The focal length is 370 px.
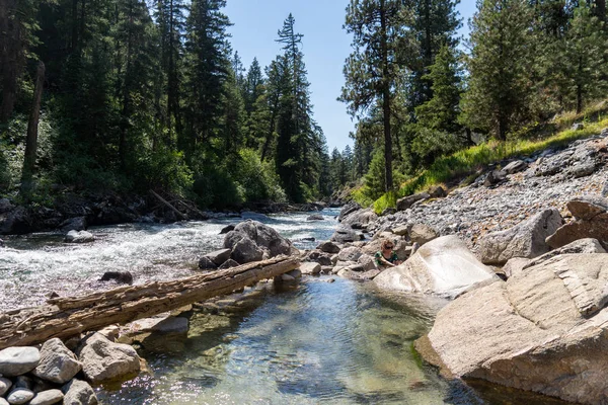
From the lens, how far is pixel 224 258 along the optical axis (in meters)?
11.2

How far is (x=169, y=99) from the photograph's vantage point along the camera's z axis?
37.3m

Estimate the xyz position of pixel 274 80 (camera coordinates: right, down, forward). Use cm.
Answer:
(-407, -1661, 5047)

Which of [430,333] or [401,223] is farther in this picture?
[401,223]

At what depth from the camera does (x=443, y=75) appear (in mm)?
23938

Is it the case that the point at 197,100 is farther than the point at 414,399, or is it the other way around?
the point at 197,100

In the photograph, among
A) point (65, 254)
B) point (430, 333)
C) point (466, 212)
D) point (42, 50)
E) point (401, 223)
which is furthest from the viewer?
point (42, 50)

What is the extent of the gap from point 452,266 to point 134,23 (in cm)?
3131

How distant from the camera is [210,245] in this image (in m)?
14.8

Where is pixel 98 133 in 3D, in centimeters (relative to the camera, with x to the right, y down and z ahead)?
(-1445, -489, 2612)

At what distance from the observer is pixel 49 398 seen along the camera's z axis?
3.83 meters

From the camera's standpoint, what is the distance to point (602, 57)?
22062 millimetres

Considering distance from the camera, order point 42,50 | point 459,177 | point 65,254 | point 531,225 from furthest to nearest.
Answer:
point 42,50 > point 459,177 > point 65,254 > point 531,225

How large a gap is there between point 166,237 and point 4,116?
14.6 meters

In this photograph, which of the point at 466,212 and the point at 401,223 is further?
the point at 401,223

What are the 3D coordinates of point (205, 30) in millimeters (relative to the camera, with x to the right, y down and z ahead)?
(-9912, -17232, 37219)

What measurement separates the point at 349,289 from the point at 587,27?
74.6 ft

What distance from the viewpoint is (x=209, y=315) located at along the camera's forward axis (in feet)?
24.0

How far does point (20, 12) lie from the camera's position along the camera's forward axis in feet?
73.3

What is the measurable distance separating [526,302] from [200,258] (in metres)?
8.78

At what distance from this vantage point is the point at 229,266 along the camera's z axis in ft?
33.9

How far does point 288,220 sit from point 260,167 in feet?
45.4

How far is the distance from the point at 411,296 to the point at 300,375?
4220 millimetres
